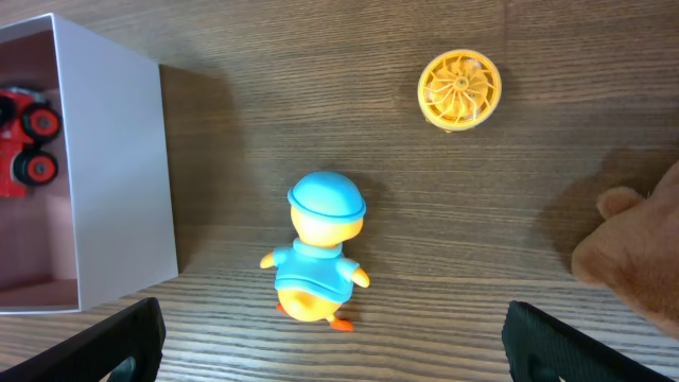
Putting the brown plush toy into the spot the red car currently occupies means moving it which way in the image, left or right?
Left.
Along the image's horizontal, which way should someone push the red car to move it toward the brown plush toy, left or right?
Right.
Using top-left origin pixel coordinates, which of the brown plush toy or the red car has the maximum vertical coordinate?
The brown plush toy.
